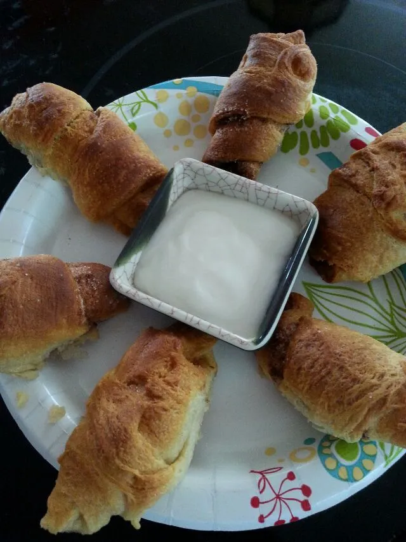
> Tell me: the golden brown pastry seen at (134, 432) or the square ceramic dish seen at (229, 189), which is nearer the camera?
the golden brown pastry
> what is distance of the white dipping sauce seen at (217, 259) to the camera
roughly 12.7in
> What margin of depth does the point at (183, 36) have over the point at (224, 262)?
roughly 4.6in
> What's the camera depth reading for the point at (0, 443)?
roughly 14.1in
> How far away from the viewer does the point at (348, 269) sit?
roughly 13.1in
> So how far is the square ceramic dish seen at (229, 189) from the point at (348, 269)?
roughly 2.7in
